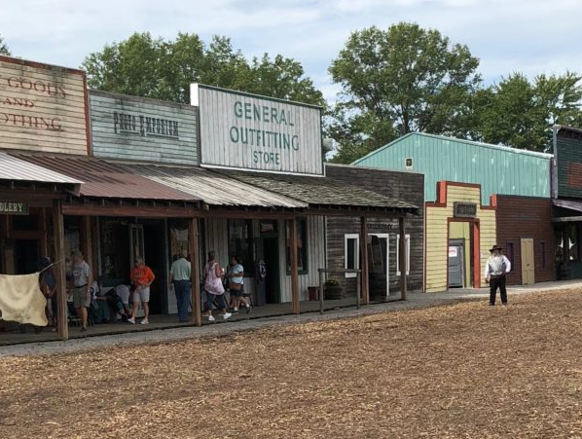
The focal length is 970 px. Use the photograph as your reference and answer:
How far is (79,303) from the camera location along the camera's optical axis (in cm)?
1864

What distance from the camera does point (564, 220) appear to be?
1594 inches

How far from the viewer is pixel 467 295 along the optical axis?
29.8 m

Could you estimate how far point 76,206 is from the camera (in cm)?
1688

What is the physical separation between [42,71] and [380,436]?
46.8 ft

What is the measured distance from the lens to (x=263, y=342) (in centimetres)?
1630

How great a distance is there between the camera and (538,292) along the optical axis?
31.1 meters

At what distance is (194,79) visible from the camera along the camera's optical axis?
71.1m

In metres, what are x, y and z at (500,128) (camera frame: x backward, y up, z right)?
(-73.18, 6.74, 15.58)

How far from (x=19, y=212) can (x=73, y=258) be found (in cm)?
248

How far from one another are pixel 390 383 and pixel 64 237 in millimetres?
10622

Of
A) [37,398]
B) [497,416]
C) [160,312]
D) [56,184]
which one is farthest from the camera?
[160,312]

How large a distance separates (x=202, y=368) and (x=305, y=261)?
1439cm

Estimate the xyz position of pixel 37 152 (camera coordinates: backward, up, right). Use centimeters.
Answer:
(-1965, 138, -520)

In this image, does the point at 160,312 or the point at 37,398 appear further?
the point at 160,312

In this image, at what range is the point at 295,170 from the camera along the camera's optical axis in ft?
90.6

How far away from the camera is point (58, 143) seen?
2032 cm

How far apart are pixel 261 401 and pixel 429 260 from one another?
23106mm

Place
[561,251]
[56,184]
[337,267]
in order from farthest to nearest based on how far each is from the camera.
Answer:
[561,251]
[337,267]
[56,184]

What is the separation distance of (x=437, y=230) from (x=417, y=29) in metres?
50.3

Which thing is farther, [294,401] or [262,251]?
[262,251]

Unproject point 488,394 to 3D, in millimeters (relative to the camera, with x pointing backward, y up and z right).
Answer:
(-10201, -1823, 2046)

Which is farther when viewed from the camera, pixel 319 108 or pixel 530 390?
pixel 319 108
